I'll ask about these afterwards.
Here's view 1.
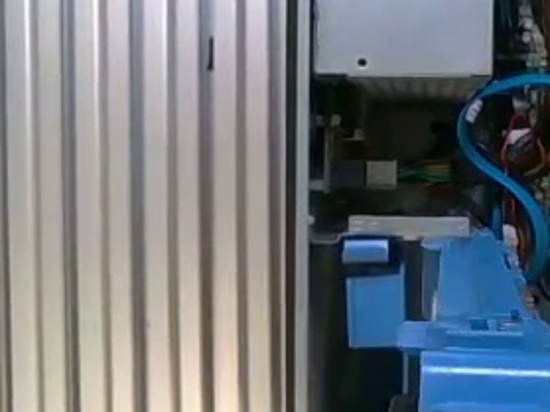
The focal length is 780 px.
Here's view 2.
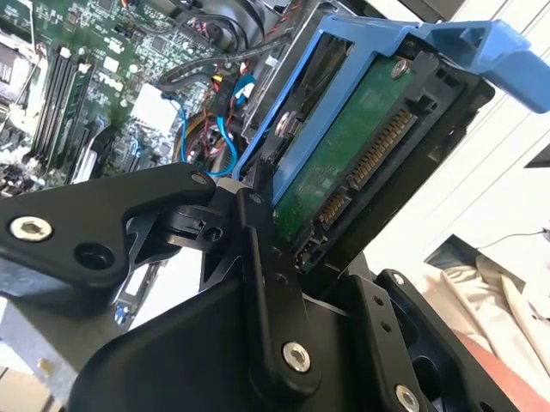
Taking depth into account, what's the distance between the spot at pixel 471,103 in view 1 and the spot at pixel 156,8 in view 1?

21.3 cm

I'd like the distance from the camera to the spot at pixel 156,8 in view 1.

45.2 cm

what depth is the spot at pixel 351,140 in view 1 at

31.5 cm

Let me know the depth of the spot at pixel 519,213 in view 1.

34.6 cm

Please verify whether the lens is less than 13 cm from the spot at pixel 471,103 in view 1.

No

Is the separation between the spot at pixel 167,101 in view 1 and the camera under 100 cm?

Yes

